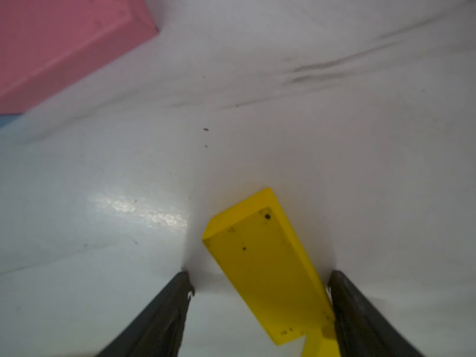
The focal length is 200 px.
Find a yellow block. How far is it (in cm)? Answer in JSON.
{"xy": [251, 242], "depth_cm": 7.7}
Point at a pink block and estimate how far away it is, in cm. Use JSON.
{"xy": [45, 41], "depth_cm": 5.7}
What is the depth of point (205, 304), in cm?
10.2
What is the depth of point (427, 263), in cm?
9.8
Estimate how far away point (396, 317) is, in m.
0.107
